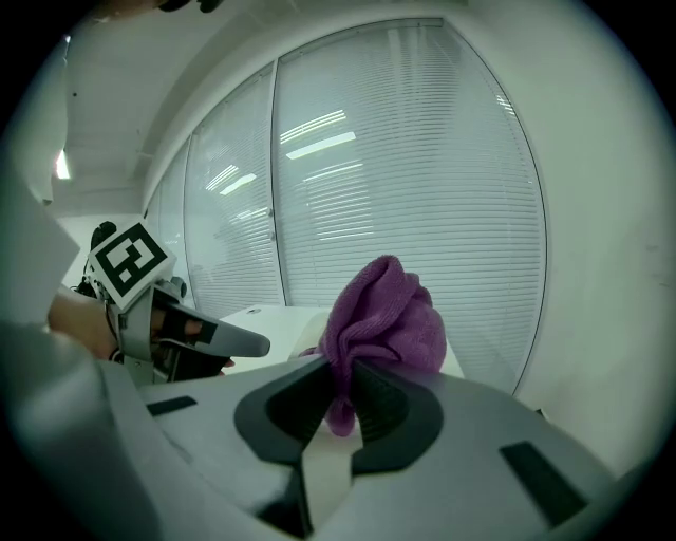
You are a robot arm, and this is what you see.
Estimate the real-world distance between the spot at (276, 277) and the spot at (341, 309). (in m)
=> 0.68
Which one's further back, the cloth seen at (386, 317) or the spot at (218, 246)?
=> spot at (218, 246)
Report the depth value at the spot at (276, 277). (in m)
=> 0.71
How far off is the spot at (340, 173) from whoever took this picture (m)?
=> 0.56
